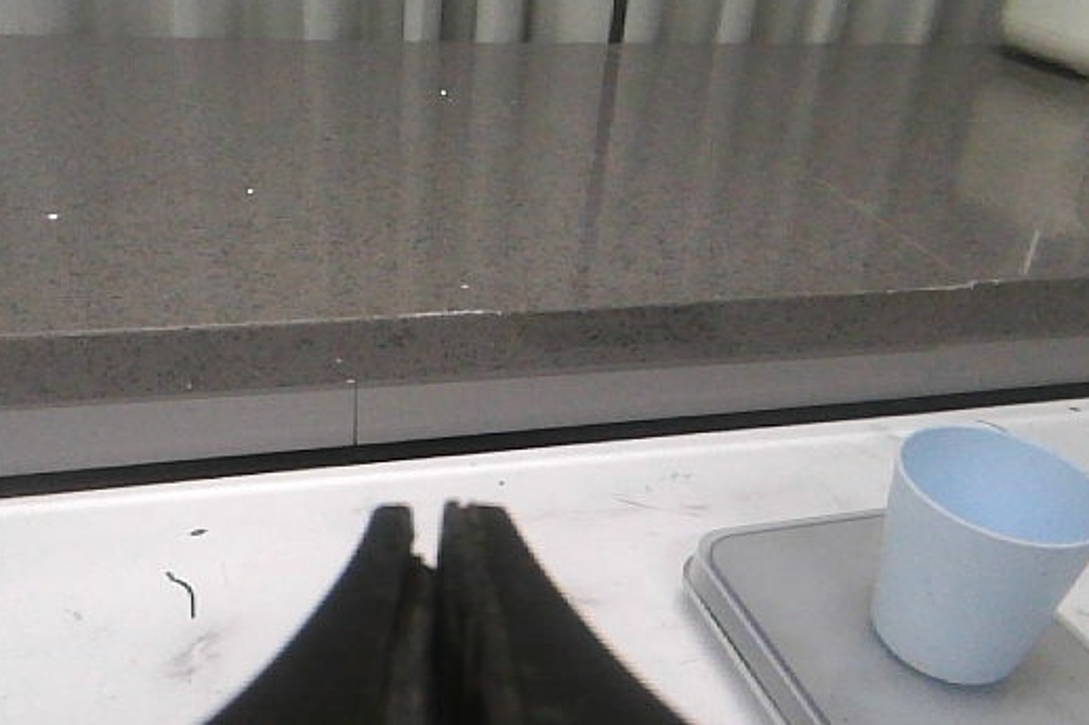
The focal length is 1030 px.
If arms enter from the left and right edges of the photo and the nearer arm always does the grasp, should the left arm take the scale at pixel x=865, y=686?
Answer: no
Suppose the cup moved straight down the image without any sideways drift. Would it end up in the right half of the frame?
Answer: yes
